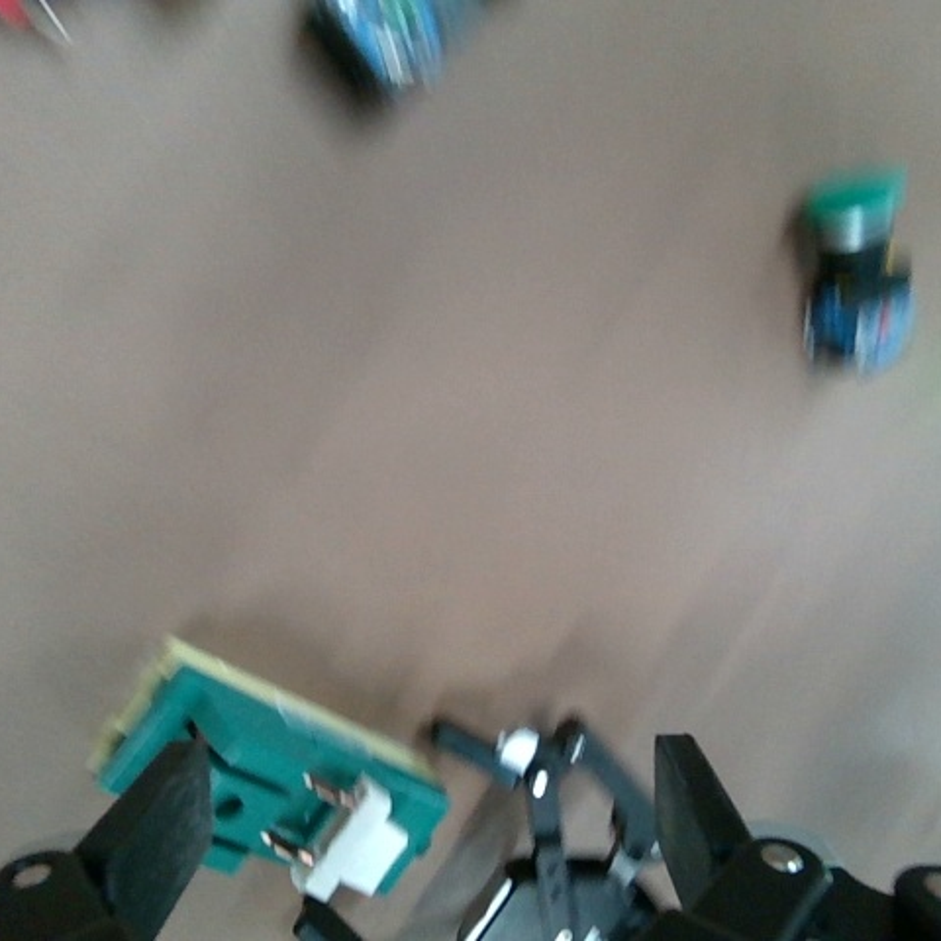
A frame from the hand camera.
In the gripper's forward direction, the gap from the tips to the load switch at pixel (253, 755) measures 0.063 m.
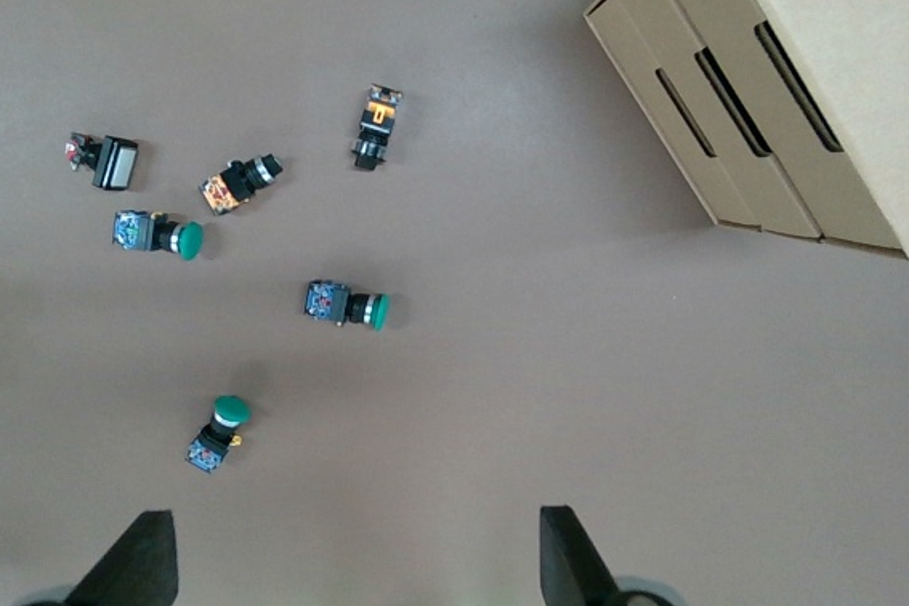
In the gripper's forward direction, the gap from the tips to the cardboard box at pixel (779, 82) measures 0.219 m.
